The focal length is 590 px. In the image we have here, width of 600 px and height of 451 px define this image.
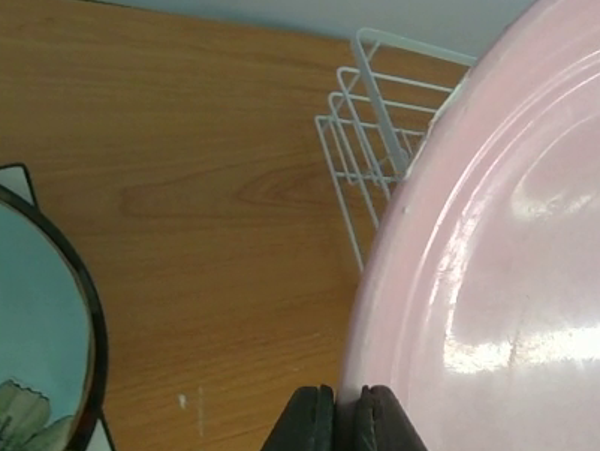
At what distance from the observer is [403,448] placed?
0.070m

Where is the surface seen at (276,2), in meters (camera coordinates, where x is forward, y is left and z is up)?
(0.583, 0.024, 0.224)

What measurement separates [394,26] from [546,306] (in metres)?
0.607

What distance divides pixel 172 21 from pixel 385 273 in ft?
1.613

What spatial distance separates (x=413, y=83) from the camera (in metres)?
0.670

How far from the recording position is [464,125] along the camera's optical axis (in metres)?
0.109

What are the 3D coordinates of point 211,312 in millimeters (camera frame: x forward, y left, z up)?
(402, 59, -58)

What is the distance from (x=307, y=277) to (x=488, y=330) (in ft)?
1.115

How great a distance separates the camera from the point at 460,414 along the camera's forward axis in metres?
0.115

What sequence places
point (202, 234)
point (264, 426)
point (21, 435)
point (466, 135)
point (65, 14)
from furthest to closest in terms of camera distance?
point (65, 14) > point (202, 234) > point (264, 426) > point (21, 435) > point (466, 135)

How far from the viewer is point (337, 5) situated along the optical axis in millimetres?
614

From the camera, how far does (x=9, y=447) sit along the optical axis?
0.909 feet

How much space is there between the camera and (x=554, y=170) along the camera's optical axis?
0.122 metres

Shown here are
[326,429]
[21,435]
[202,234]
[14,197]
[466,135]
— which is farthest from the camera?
[202,234]

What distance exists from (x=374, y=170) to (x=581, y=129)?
43.4cm

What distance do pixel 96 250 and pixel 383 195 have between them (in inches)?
10.61

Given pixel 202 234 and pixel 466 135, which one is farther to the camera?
pixel 202 234

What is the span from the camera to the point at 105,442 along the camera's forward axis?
310 millimetres

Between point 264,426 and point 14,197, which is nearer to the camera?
point 14,197

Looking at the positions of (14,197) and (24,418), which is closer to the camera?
(24,418)

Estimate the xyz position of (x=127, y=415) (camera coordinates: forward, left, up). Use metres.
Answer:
(0.342, 0.098, -0.109)

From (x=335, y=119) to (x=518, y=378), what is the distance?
455 mm

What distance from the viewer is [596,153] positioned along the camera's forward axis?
0.125m
